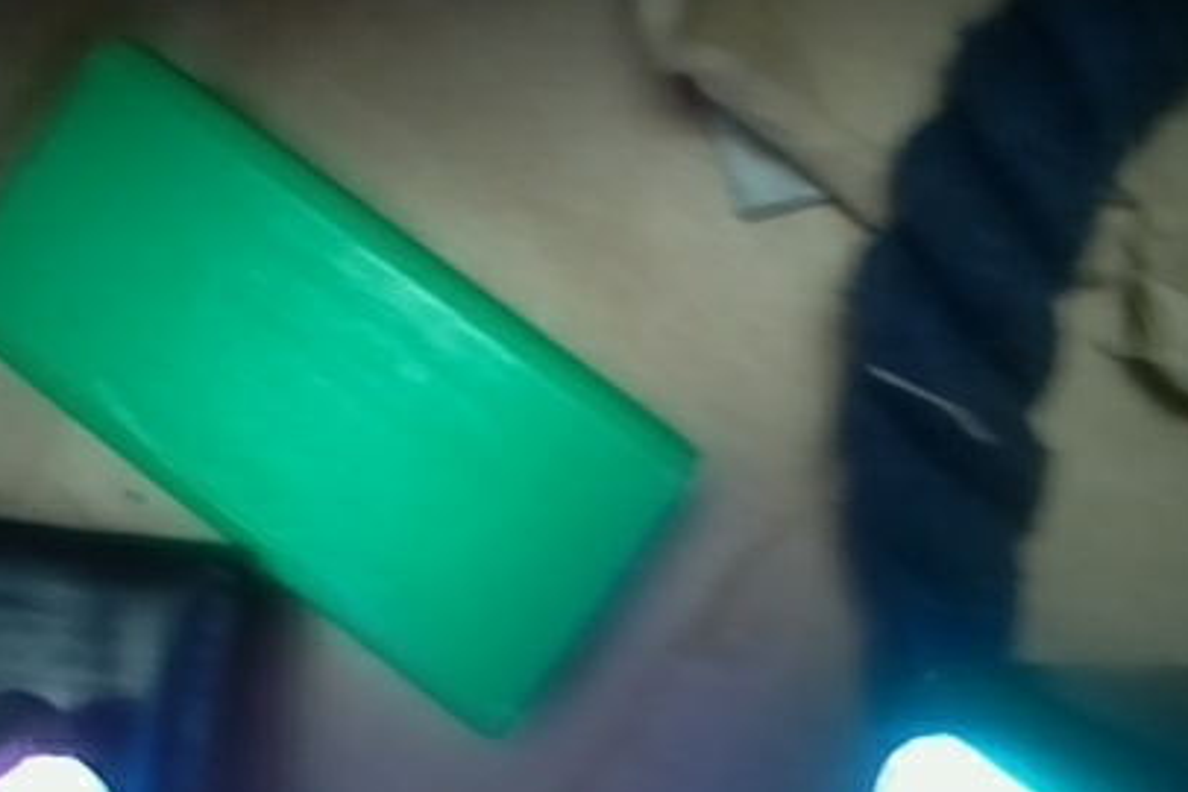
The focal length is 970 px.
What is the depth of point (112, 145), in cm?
8.3
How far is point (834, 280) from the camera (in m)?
0.088
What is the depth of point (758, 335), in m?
0.089
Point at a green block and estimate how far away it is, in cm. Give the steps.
Pixel: (426, 467)
Endpoints: (19, 169), (606, 603)
Span in pixels = √((606 − 19)² + (603 − 169)²) = 730 px
True span ≈ 6.2 cm
Distance from the camera = focal length × true span ÷ span in pixels = 970 × 6.2 ÷ 730 = 8.2 cm
